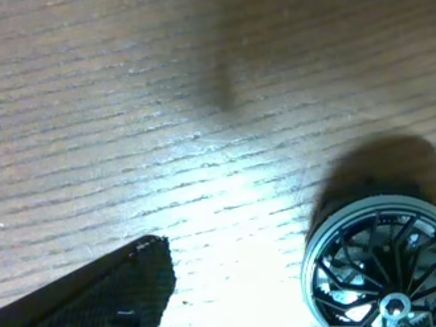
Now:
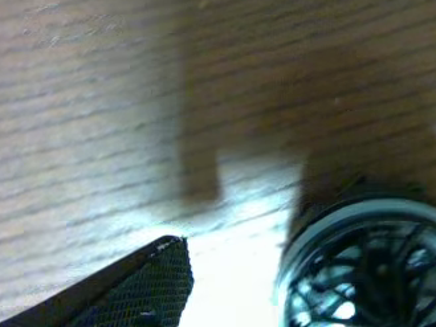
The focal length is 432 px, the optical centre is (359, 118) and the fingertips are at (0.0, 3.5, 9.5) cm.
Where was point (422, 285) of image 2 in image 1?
[417, 260]
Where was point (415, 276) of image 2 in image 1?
[412, 253]
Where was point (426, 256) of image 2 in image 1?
[420, 239]
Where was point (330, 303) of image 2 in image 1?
[347, 274]
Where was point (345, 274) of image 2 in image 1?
[358, 252]
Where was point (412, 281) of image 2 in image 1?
[410, 257]
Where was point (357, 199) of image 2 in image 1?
[367, 195]
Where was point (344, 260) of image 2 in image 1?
[357, 242]
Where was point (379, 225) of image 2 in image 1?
[384, 215]
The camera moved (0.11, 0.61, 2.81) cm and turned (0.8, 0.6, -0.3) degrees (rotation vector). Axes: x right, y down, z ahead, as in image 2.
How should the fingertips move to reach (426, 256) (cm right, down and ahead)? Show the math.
Same point in image 1: (420, 239)
Lens distortion: small
With the camera's turn undone = (420, 239) rotated by (-0.8, -0.6, 0.3) degrees = (415, 246)
Disparity in x = 415 - 426 = -11 px
Pixels from centre = 415 - 359 = 56 px
Depth = (focal length × move right - pixels from centre × move ahead) / disparity = (432 × 0.11 - 56 × 2.81) / (-11) = (47.52 - 157.36) / (-11) = -109.84 / (-11) = 10.0 cm
Right of the camera = (x - centre x) × depth / focal length = (426 - 359) × 10.0 / 432 = 1.6 cm
Down from the camera = (y - centre y) × depth / focal length = (256 - 118) × 10.0 / 432 = 3.2 cm
Offset = (right, down, depth) - fingertips = (1.6, 3.2, 10.0) - (0.0, 3.5, 9.5) = (1.6, -0.3, 0.5) cm
Between the fingers? maybe
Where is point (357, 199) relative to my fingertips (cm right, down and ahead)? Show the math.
Same point in image 1: (367, 195)
Lens distortion: small
With the camera's turn undone = (367, 195) rotated by (-0.8, -0.6, 0.3) degrees = (362, 201)
Disparity in x = 362 - 357 = 5 px, too small to triangulate
Depth by eye ≈ 11.0 cm
Right of the camera = (x - centre x) × depth / focal length = (357 - 359) × 11.0 / 432 = -0.1 cm
Down from the camera = (y - centre y) × depth / focal length = (199 - 118) × 11.0 / 432 = 2.1 cm
Offset = (right, down, depth) - fingertips = (-0.1, 2.1, 11.0) - (0.0, 3.5, 9.5) = (-0.1, -1.4, 1.5) cm
Between the fingers? no
